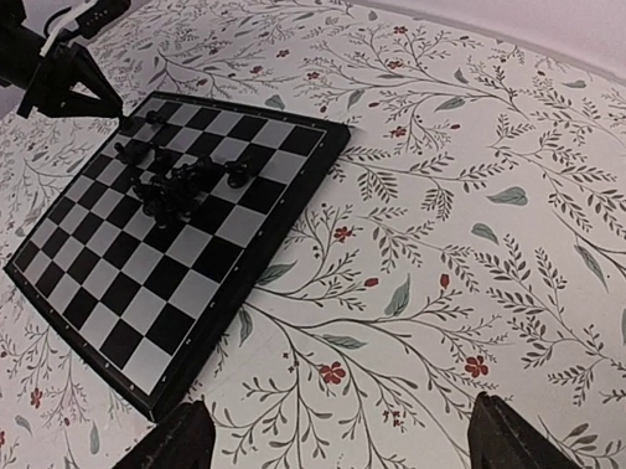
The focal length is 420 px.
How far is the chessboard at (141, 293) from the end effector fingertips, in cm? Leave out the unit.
25.8
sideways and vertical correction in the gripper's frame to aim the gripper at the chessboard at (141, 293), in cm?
left: 14.9; down: 10.2
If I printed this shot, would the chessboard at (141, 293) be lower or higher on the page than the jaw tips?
higher
